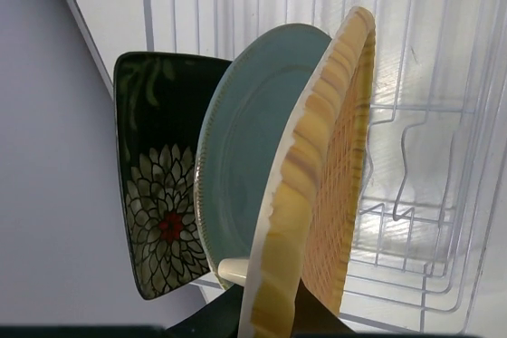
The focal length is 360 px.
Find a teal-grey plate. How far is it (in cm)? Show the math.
Position in the image: (254, 99)
Edge pixels: (203, 246), (287, 25)
Size in pixels = sqrt((287 - 203)^2 + (246 - 25)^2) = 236 px
True size ≈ 16.1 cm
Distance = focal length * true size / size in pixels = 360 * 16.1 / 236 = 24.6 cm
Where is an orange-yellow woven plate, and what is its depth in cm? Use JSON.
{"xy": [302, 239], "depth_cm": 8.3}
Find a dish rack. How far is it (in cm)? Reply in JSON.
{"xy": [451, 56], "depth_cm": 33.1}
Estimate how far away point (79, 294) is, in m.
0.426
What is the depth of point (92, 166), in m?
0.488
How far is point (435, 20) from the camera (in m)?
0.327
